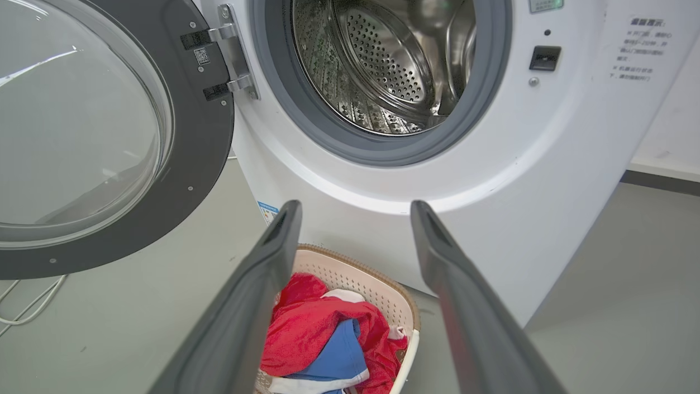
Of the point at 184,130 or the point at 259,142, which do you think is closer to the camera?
the point at 184,130

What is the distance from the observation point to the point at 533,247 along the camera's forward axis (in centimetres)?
37.3

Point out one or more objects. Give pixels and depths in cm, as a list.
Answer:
- open steel drum [387,67]: 72.3 cm
- door [202,134]: 43.0 cm

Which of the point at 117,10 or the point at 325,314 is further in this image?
the point at 325,314

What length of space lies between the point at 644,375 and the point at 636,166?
0.57 metres

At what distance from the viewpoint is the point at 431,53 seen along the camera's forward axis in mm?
652

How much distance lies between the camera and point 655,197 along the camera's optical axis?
2.412ft

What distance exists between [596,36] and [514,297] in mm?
387

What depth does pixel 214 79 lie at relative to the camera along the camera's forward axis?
0.41 metres

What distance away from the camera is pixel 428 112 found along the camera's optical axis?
745 millimetres

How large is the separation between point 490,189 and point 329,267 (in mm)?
330

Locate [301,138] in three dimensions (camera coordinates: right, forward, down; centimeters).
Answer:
(-8.5, 48.7, -10.3)

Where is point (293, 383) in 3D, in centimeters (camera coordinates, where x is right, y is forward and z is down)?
(-8.8, 43.1, 29.0)

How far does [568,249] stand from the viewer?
34.8 centimetres

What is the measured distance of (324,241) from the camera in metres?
0.64

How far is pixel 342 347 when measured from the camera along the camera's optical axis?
16.91 inches

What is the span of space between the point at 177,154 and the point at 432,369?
1.843ft

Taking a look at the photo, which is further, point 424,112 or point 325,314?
point 424,112
